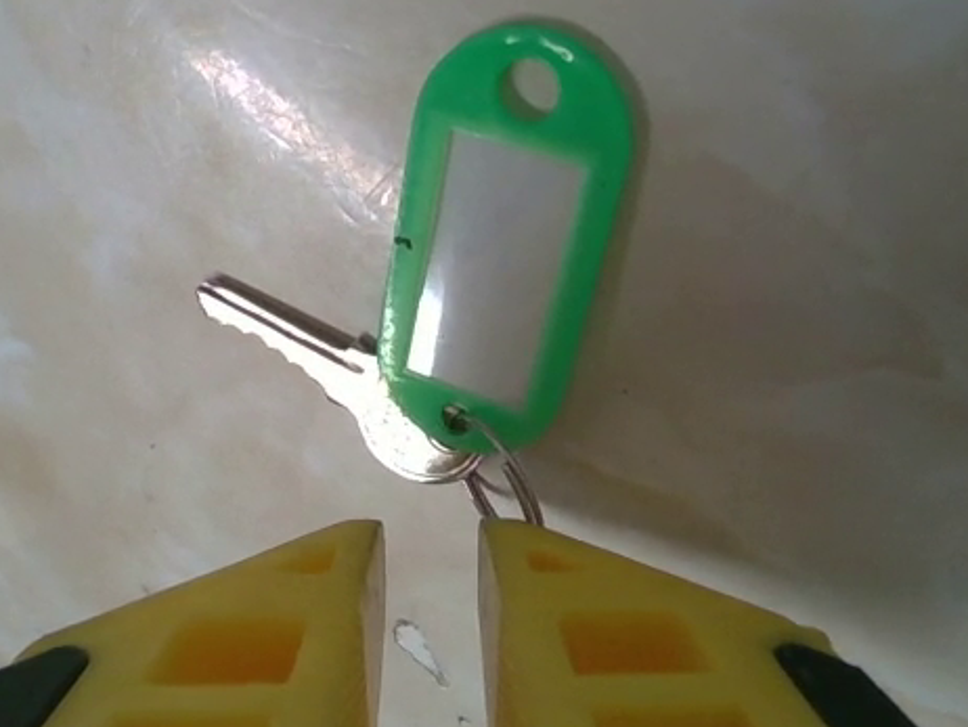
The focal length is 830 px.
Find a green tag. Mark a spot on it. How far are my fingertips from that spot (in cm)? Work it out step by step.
Where the fingertips would meet: at (433, 559), depth: about 9.3 cm
Green tag: at (501, 239), depth: about 8.9 cm
Ahead = object depth - fingertip depth = 8.9 - 9.3 = -0.4 cm
Right of the fingertips: about 0.7 cm
Down from the fingertips: about -3.6 cm
Distance = sqrt(ahead^2 + right^2 + down^2) = sqrt((-0.4)^2 + 0.7^2 + (-3.6)^2) = 3.7 cm
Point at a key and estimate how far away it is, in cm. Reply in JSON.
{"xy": [292, 334], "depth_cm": 10.5}
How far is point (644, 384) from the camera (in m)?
0.09
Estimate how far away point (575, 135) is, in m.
0.08
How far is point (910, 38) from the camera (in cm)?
6.8
